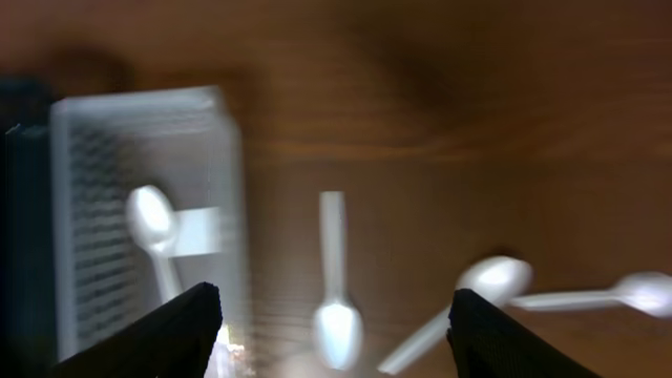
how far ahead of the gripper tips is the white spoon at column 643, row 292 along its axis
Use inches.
7.5 in.
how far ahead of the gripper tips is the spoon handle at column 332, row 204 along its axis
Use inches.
9.1 in.
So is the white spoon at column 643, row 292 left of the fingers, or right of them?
Right.
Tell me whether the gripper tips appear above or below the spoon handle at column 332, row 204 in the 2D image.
Below.
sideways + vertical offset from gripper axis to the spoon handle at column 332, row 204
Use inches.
Left: 0.1 in / down: 3.4 in.
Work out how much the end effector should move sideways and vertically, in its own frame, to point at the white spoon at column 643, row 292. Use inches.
Right: 12.0 in / down: 6.3 in.
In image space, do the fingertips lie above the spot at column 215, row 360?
Yes.
